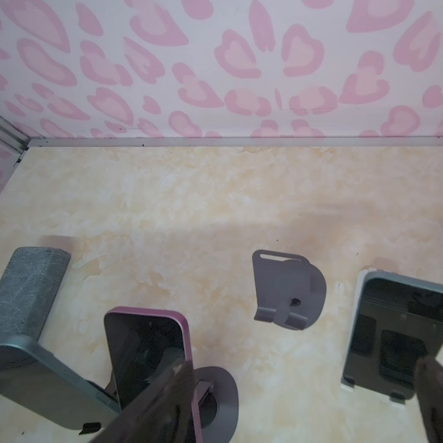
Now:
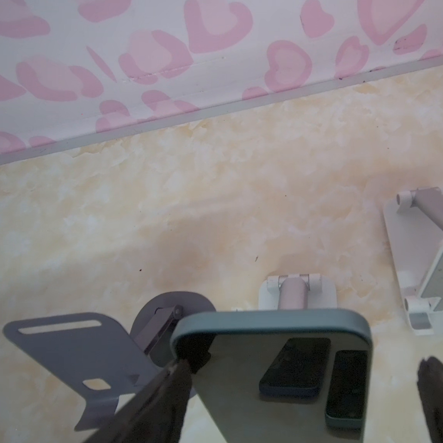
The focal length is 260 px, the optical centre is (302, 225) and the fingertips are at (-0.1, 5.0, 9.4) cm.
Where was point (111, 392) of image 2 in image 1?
[273, 306]
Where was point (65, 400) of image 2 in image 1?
[222, 307]
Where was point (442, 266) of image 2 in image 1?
out of view
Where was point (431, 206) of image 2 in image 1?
out of view
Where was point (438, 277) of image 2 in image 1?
out of view
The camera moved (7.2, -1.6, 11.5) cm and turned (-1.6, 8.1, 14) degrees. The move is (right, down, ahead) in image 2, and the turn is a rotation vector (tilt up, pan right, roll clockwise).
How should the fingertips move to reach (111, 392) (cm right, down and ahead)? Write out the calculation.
Match in image 1: (273, 306)
Lens distortion: small
Without the rotation = (273, 306) rotated by (1.6, -8.1, -14) degrees = (256, 309)
Shift in x = 256 − 111 = 145 px
Pixels from centre = 256 − 302 = -46 px
Depth = (focal length × move right − pixels from centre × move ahead) / shift = (260 × 7.2 − (-46) × 11.5) / 145 = (1872 − (-529)) / 145 = 2401 / 145 = 16.6 cm
Right of the camera ≈ -12.3 cm
Down from the camera ≈ 10.0 cm
Offset = (right, down, depth) − fingertips = (-12.3, 10.0, 16.6) − (-0.1, 5.0, 9.4) = (-12.2, 5.0, 7.2) cm
Between the fingers? no
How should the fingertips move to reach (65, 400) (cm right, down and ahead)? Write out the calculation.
Match in image 1: (222, 307)
Lens distortion: small
Without the rotation = (222, 307) rotated by (1.6, -8.1, -14) degrees = (204, 325)
Shift in x = 204 − 65 = 139 px
Pixels from centre = 204 − 302 = -98 px
Depth = (focal length × move right − pixels from centre × move ahead) / shift = (260 × 7.2 − (-98) × 11.5) / 139 = (1872 − (-1127)) / 139 = 2999 / 139 = 21.6 cm
Right of the camera ≈ -19.8 cm
Down from the camera ≈ 13.7 cm
Offset = (right, down, depth) − fingertips = (-19.8, 13.7, 21.6) − (-0.1, 5.0, 9.4) = (-19.7, 8.7, 12.2) cm
Between the fingers? no
